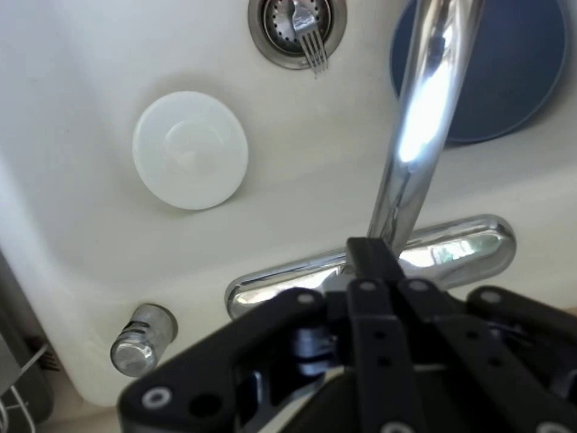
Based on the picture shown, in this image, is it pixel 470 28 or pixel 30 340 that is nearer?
pixel 470 28

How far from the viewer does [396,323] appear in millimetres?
102

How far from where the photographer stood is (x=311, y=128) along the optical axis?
0.533 metres

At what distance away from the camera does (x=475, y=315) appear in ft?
0.379

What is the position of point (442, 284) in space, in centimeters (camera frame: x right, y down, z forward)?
(13.0, 5.8, 37.4)

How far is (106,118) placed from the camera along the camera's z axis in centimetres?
52.3

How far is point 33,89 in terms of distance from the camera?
43.6 cm

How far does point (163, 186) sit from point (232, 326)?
44.5 centimetres

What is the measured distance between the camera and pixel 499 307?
115 mm

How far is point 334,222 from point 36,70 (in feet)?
1.103

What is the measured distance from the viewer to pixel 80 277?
414 mm

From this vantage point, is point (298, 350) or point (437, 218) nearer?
point (298, 350)

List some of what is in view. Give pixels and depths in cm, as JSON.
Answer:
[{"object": "nozzle", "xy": [424, 120], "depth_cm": 22.2}]

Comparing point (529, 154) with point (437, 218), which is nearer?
point (437, 218)

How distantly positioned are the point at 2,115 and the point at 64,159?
0.230 feet

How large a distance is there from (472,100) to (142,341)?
0.405 m

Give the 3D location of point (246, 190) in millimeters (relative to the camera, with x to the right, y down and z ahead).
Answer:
(-51, -32, 534)

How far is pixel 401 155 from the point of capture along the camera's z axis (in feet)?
0.778
